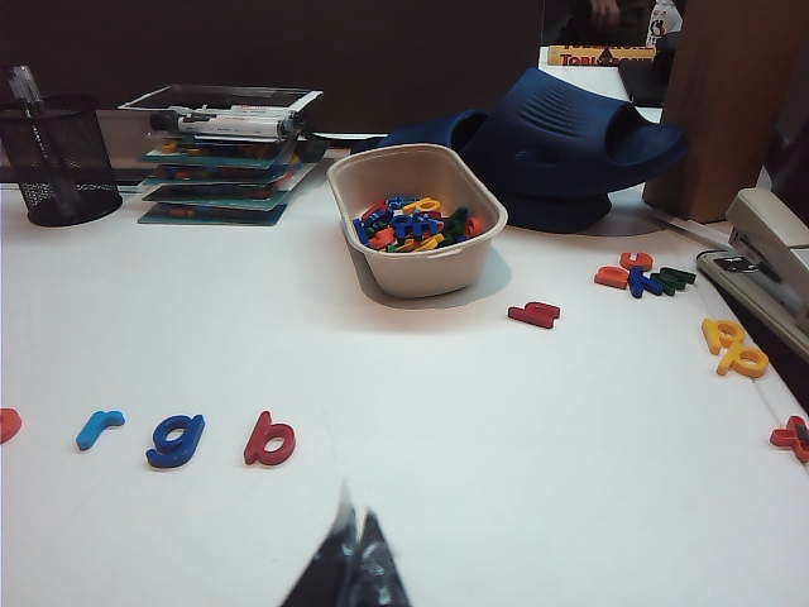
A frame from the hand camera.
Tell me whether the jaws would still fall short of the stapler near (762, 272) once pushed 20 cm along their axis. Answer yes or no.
Yes
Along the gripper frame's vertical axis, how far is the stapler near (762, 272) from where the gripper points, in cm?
The up/down offset of the stapler near (762, 272) from the tool axis, in the gripper frame, is 11.8 cm down.
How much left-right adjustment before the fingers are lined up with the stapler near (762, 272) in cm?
25.5 cm right to line up with the stapler near (762, 272).
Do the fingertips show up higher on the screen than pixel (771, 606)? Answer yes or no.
Yes.
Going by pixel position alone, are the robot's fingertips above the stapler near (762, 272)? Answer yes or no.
No.
